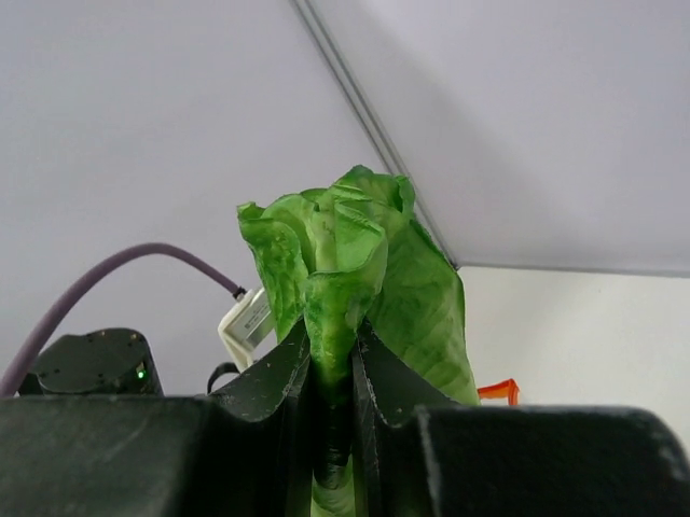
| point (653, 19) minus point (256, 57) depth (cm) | -31.5 |
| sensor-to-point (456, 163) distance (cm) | 80.3 |
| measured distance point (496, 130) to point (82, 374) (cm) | 67.0 |
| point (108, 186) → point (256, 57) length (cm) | 35.1 |
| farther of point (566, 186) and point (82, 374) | point (566, 186) |
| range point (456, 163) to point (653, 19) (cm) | 37.5 |
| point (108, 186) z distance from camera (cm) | 66.0 |
